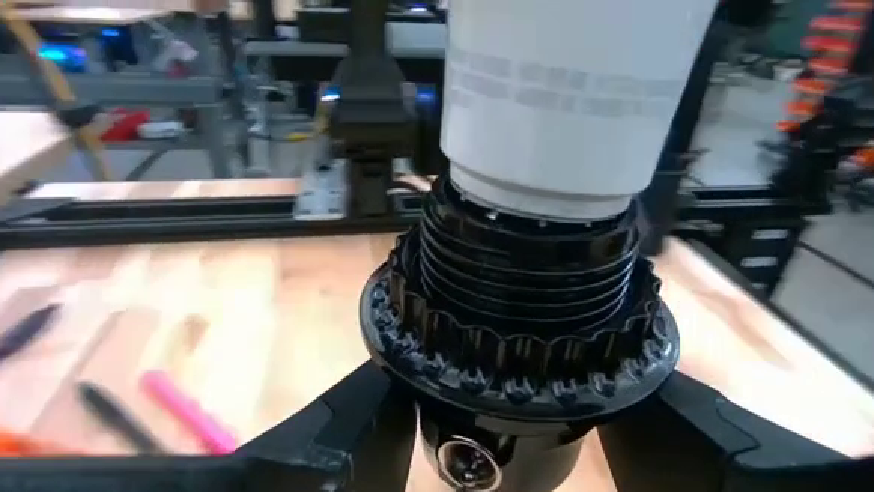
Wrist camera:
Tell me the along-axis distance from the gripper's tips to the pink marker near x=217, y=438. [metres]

0.138

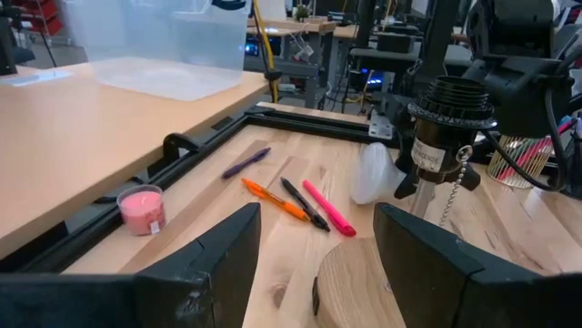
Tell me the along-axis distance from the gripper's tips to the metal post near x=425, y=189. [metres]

0.101

